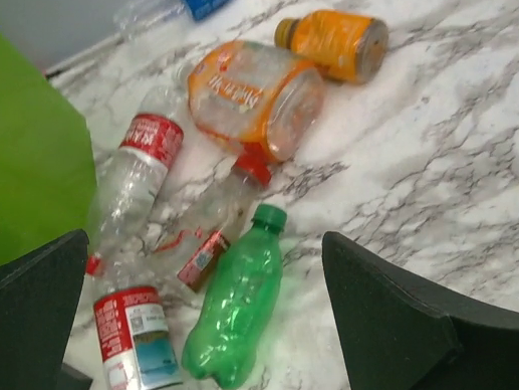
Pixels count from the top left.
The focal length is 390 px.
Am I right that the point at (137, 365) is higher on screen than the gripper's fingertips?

no

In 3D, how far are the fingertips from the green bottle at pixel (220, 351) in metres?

0.203

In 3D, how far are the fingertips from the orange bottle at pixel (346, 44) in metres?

0.316

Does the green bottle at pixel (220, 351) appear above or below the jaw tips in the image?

below

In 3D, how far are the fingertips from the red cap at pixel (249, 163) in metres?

0.248

